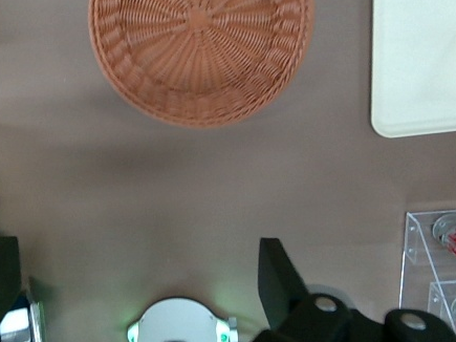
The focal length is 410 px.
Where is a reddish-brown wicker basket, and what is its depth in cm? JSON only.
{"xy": [201, 13], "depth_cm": 56.6}
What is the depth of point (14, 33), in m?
0.596
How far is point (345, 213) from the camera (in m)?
0.665
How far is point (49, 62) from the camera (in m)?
0.607
